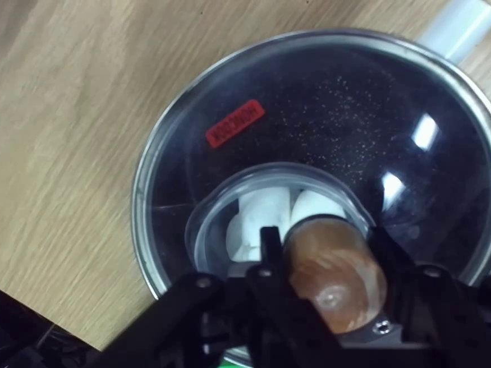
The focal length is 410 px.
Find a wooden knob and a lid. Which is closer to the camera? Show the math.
Wooden knob: at (335, 271), depth: about 13.6 cm
Lid: at (358, 108), depth: about 17.0 cm
Depths: 13.6 < 17.0
Closer to the camera: wooden knob
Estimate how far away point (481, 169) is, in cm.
17.2
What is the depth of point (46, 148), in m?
0.266
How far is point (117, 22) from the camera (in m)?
0.232
